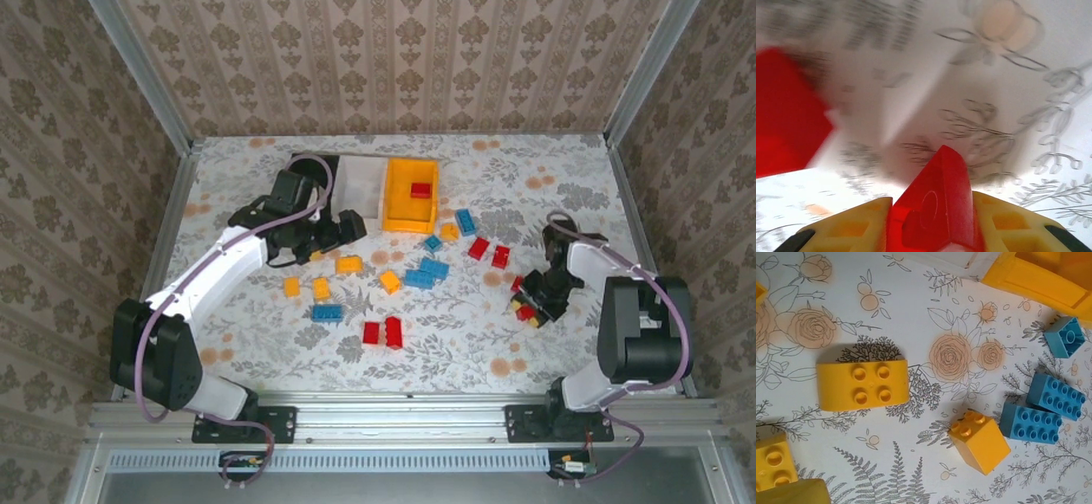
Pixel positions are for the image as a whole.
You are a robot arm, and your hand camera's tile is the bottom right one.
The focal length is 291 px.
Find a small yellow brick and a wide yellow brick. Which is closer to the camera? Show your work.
Small yellow brick: pixel (979, 440), depth: about 23.4 cm
Wide yellow brick: pixel (864, 385), depth: about 19.5 cm
Depths: 19.5 < 23.4
Answer: wide yellow brick
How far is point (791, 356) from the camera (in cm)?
18.7
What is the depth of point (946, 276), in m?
0.24
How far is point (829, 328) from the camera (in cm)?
19.8
